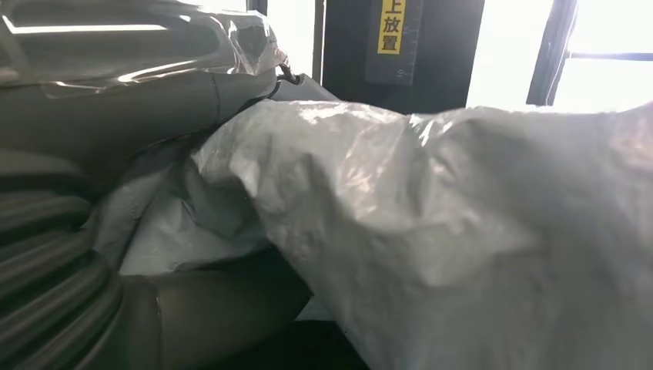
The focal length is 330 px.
viewer distance to the point at (436, 101): 11.4 inches.
